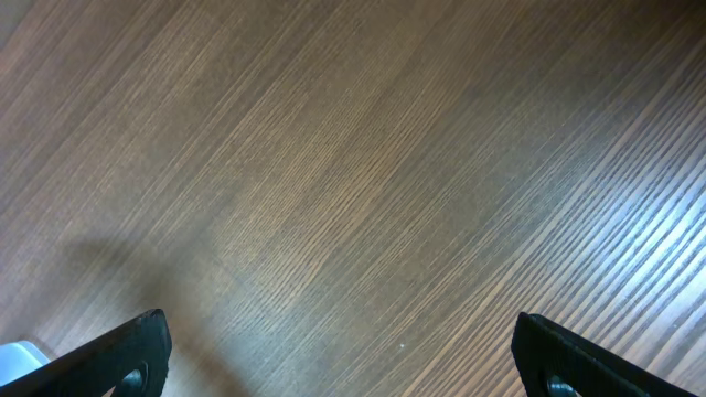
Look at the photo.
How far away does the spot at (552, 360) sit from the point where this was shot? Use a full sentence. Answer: The camera sees the spot at (552, 360) at a depth of 7.9 centimetres.
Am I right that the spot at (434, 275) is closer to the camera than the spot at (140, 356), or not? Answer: no
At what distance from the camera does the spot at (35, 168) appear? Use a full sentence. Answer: The estimated depth of the spot at (35, 168) from the camera is 34.2 centimetres.
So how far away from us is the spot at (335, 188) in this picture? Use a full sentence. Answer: From where the picture was taken, the spot at (335, 188) is about 30.9 centimetres away.
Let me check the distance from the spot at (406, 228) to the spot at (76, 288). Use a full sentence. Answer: The distance of the spot at (406, 228) from the spot at (76, 288) is about 31.3 centimetres.
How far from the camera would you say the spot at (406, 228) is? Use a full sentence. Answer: The spot at (406, 228) has a depth from the camera of 30.2 centimetres.
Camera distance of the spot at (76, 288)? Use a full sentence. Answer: From the lens, the spot at (76, 288) is about 33.5 centimetres away.
